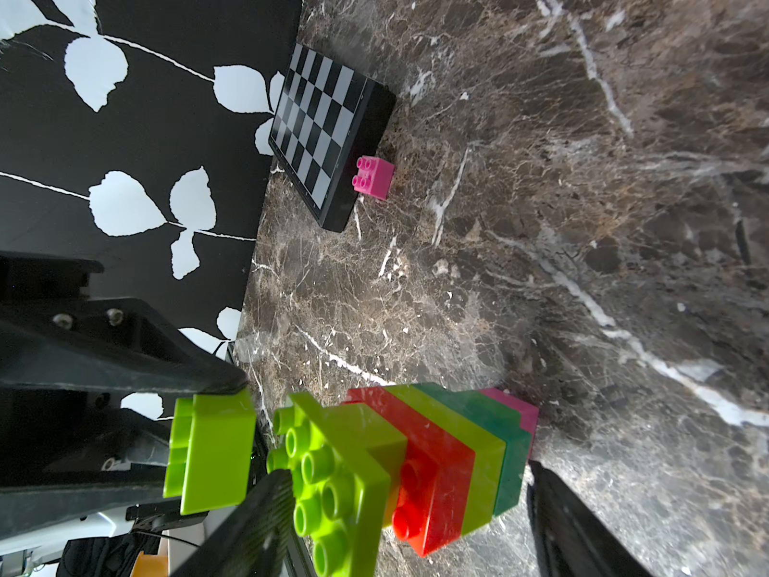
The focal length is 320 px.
### On the horizontal interval spanning the centers of the lime two-by-two brick near 211,450 and the loose pink brick near 374,175, which end, left or right, is the loose pink brick near 374,175 at?
right

### In normalised coordinates running from -1 at the right edge to +1 at the left edge, is the lime two-by-two brick near 211,450's horizontal coordinate positive or negative?
positive

### If two balls were rolled at equal speed straight from the camera, one to the loose pink brick near 374,175 and one to the lime two-by-two brick near 211,450, which object would be hit later, the lime two-by-two brick near 211,450 or the loose pink brick near 374,175?
the loose pink brick

